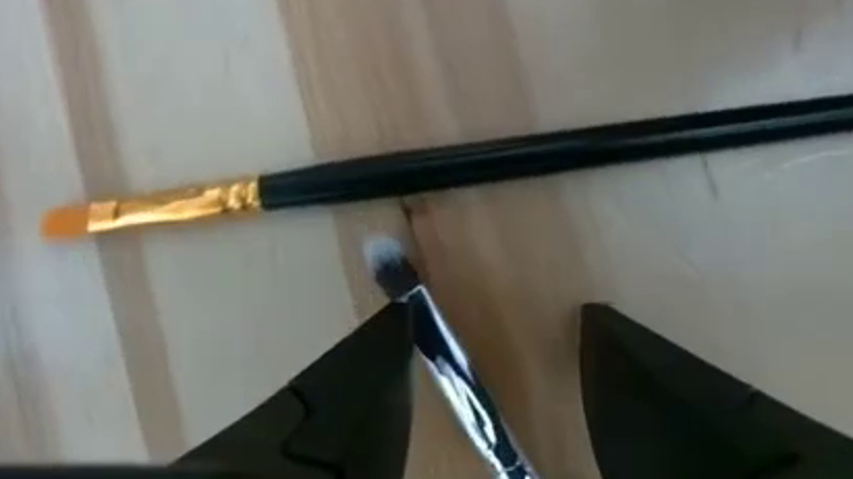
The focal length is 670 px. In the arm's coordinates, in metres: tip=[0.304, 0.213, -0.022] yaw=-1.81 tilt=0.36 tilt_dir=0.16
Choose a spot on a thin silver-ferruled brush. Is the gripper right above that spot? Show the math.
Thin silver-ferruled brush: at (455, 384)
Where the gripper would land: (498, 330)
Error right in the image ≈ -0.007 m
Error up in the image ≈ -0.007 m
Image right, in the arm's axes = (cos(yaw), sin(yaw)) = (cos(-1.81), sin(-1.81)) = (-0.237, -0.972)
Image up, in the arm's axes = (-sin(yaw), cos(yaw)) = (0.972, -0.237)
Move = error right × image right + error up × image up = -0.007 × (-0.237, -0.972) + (-0.007) × (0.972, -0.237) = (-0.005, 0.008) m
New position = tip + move = (0.304, 0.213) + (-0.005, 0.008) = (0.299, 0.221) m
Distance to move = √((-0.005)² + 0.008²) = 0.009 m
Lined up (within 0.02 m)? 0.009 < 0.02, so yes
